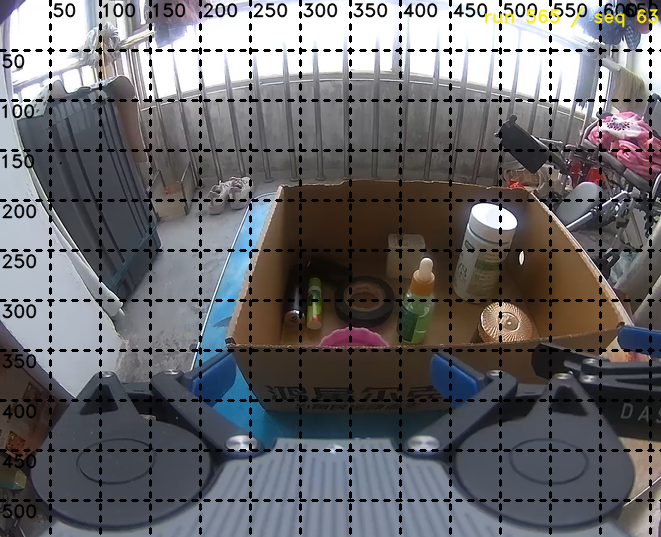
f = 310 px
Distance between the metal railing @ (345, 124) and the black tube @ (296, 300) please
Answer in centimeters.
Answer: Close to 150.9 cm.
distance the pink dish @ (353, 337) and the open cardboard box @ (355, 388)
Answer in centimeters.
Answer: 6.5 cm
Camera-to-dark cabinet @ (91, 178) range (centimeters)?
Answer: 73.9 cm from the camera.
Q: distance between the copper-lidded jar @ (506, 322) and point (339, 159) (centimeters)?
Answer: Roughly 162.2 cm.
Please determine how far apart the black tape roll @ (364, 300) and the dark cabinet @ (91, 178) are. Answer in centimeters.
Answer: Just about 96.4 cm.
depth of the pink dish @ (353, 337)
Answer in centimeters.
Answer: Estimated at 27.0 cm.
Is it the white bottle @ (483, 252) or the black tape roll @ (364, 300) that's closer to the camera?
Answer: Looks like the white bottle.
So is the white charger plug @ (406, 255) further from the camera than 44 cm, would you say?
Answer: No.
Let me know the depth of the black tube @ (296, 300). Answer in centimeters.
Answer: 32.8 cm, roughly.
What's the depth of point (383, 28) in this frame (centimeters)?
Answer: 120.5 cm or so.
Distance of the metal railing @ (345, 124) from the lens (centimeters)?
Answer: It's 156.8 cm away.
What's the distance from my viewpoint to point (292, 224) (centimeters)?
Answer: That's 36.5 cm.
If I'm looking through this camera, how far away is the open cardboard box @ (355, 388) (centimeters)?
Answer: Around 20.9 cm.
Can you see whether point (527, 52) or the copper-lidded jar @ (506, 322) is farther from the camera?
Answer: Point (527, 52), by depth.
